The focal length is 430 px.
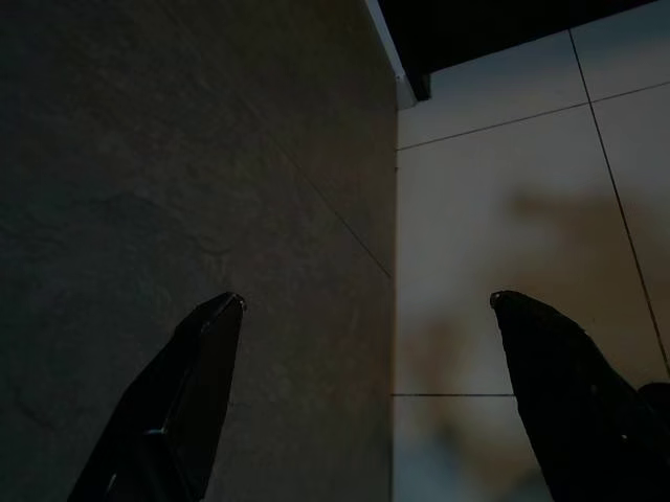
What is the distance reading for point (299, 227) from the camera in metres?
0.46

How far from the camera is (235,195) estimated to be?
0.35m

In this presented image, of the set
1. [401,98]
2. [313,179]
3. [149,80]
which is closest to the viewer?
[149,80]

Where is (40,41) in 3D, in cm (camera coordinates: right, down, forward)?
(-15.0, -10.6, 21.4)

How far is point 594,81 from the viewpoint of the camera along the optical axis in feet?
2.78

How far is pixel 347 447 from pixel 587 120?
0.73 metres

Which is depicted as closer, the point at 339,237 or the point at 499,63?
the point at 339,237

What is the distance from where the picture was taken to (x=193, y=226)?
30.3 centimetres

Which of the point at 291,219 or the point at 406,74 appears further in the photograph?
the point at 406,74

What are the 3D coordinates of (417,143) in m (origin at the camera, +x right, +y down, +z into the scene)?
(0.165, -0.236, 0.927)

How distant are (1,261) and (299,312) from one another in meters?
0.28

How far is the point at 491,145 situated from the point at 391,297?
37.4 centimetres

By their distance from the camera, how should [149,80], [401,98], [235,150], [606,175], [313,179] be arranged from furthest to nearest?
[401,98] > [606,175] > [313,179] > [235,150] > [149,80]

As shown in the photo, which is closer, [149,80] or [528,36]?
[149,80]

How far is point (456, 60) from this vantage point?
986mm

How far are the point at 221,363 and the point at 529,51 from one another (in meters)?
1.05

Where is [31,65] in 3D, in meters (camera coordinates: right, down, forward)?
(-0.151, -0.092, 0.209)

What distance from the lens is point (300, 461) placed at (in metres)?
0.42

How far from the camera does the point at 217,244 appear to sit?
326mm

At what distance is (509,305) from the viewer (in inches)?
4.12

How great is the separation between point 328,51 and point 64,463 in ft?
1.75

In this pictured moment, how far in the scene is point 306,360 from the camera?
44.5 centimetres

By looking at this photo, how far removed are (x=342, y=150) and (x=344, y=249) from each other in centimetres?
13.9
